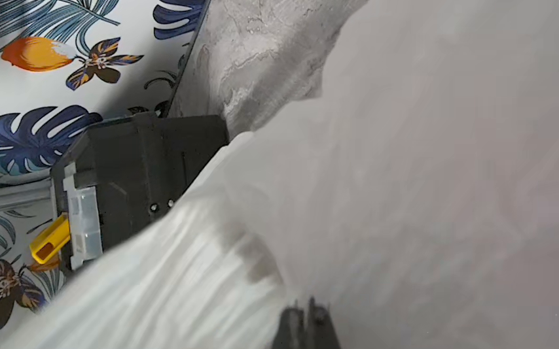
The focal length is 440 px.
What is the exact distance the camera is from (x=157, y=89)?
0.81m

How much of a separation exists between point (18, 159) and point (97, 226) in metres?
0.42

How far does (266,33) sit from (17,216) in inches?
27.08

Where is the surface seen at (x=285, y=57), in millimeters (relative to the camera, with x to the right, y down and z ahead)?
(6, -116, 448)

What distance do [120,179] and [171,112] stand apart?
0.30 m

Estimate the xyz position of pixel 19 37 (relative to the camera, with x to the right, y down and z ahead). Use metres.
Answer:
(-0.339, -0.171, 0.578)

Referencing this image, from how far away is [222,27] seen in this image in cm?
56.5

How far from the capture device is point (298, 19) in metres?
0.42

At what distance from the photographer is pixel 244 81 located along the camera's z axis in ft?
1.75

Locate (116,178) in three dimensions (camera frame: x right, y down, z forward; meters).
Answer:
(-0.182, -0.002, 0.518)

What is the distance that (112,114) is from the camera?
0.82m

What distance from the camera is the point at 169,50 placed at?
0.72 m

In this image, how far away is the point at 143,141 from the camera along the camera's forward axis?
1.732 ft

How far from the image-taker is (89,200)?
513 millimetres

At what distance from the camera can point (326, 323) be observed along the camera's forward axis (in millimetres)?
92
